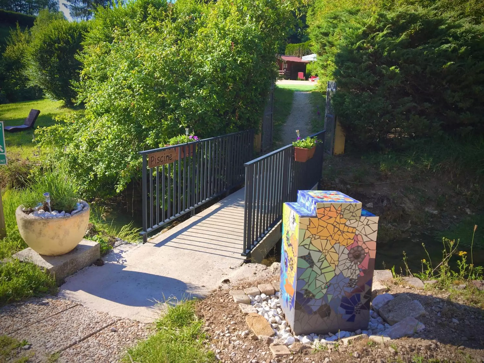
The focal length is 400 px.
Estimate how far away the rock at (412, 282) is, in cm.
439.8
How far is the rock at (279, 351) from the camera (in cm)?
305.5
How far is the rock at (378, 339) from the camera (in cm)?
317.6
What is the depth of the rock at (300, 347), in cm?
313.1
